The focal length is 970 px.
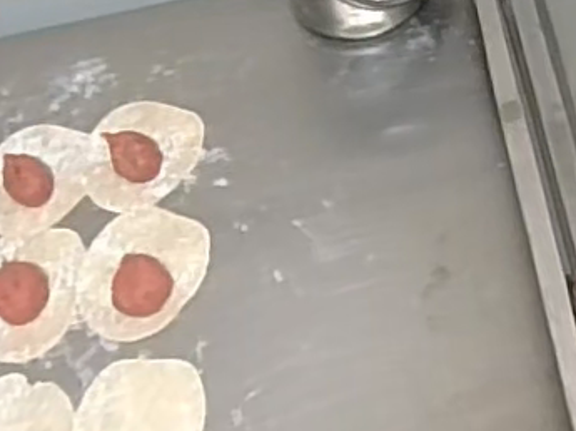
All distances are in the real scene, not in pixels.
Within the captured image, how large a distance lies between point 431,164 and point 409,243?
0.06 metres

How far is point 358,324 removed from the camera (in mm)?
570

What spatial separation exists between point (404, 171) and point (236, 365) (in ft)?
0.52

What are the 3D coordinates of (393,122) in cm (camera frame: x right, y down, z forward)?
(7.0, -6.2, 63.9)

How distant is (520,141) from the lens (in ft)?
1.82

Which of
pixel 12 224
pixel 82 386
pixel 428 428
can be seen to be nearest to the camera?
pixel 428 428

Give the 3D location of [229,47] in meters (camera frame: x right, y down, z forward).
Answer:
(-0.043, -0.123, 0.711)

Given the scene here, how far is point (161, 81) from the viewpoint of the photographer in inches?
27.01

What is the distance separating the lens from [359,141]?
0.64m

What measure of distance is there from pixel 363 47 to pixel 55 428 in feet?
1.02

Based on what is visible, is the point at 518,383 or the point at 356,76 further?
the point at 356,76

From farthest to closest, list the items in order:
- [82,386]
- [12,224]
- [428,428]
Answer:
1. [12,224]
2. [82,386]
3. [428,428]

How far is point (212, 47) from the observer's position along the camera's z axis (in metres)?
0.71

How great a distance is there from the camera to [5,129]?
27.60 inches

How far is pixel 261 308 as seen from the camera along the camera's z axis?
0.59 metres

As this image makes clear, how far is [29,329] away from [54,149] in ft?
0.42

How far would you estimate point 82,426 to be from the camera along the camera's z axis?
1.901ft

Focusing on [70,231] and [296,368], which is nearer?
[296,368]

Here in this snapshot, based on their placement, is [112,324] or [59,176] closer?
[112,324]

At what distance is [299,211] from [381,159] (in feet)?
0.21

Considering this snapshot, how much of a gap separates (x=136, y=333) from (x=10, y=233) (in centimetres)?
12.0

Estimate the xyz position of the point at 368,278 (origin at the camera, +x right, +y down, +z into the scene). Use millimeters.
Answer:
(48, 37, 585)

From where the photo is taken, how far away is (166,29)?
757 millimetres
